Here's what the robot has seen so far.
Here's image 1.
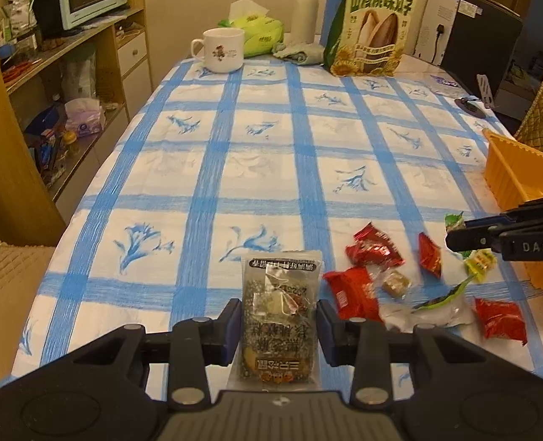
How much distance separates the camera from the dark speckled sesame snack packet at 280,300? Around 13.7 cm
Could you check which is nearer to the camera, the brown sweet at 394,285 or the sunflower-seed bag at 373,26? The brown sweet
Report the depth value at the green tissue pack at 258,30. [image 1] Around 63.5 cm
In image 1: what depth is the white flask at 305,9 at Around 68.9 cm
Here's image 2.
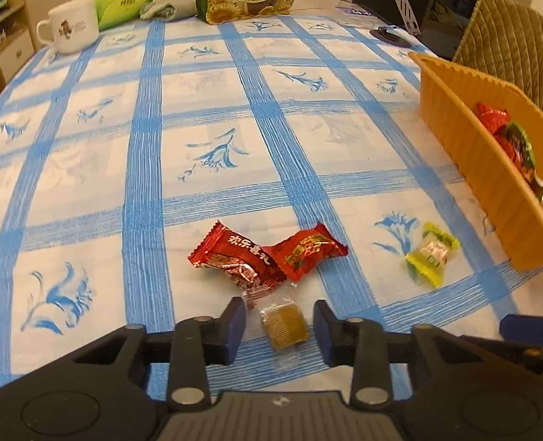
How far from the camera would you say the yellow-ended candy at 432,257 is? Around 19.2 cm
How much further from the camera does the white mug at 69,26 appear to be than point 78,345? Around 20.0 cm
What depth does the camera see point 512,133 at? Around 30.0 cm
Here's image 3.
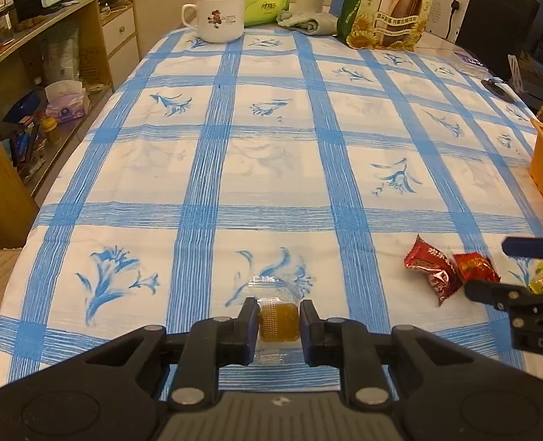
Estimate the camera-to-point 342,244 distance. Around 23.0 cm
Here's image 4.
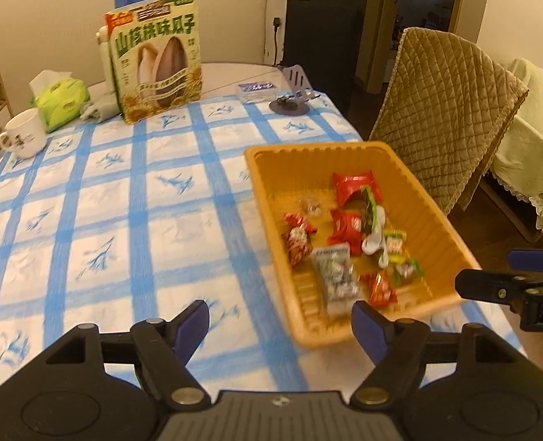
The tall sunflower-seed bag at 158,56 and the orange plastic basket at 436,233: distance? Around 57.7 cm
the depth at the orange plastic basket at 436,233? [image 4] Around 33.8 cm
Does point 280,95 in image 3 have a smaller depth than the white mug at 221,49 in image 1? Yes
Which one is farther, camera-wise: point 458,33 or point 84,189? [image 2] Point 458,33
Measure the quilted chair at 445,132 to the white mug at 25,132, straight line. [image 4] Around 103.3 cm
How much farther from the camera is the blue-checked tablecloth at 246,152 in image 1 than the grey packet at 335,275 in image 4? 8.1 cm
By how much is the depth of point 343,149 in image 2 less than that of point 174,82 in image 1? 28.5 cm
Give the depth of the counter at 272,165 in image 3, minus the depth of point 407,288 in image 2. 9.1 cm
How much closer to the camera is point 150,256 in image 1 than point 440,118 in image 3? 8.5 cm
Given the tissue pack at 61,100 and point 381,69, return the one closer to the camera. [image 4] The tissue pack at 61,100
